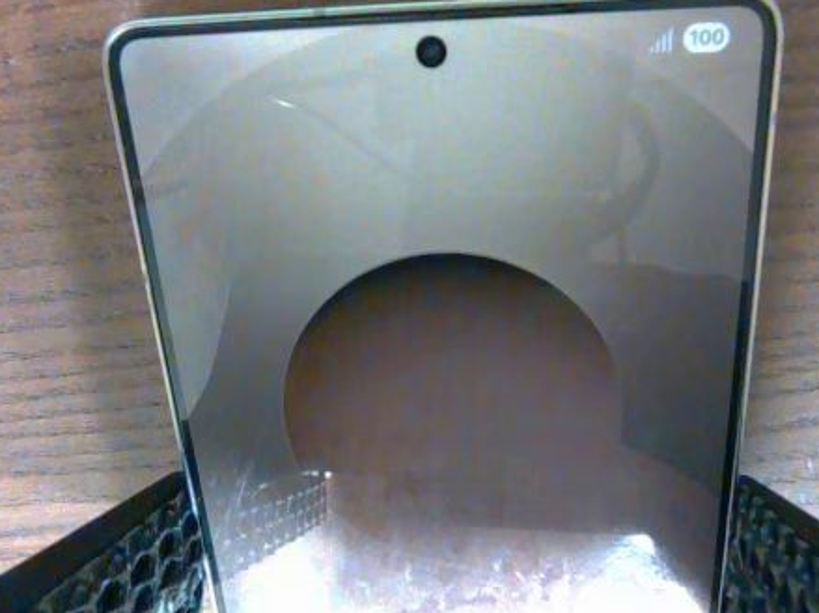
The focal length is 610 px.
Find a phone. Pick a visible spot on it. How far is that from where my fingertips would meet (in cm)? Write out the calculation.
Where the fingertips would meet: at (455, 512), depth ≈ 9.5 cm
Phone: at (446, 183), depth ≈ 7.1 cm
Forward = object depth − fingertip depth = 7.1 − 9.5 = -2.4 cm
Right of the fingertips ≈ -0.1 cm
Down from the fingertips ≈ -4.7 cm
Total distance = √(forward² + right² + down²) = √((-2.4)² + (-0.1)² + (-4.7)²) = 5.3 cm
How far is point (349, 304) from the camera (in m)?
0.076
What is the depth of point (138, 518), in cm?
7.9
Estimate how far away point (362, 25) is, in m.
0.067
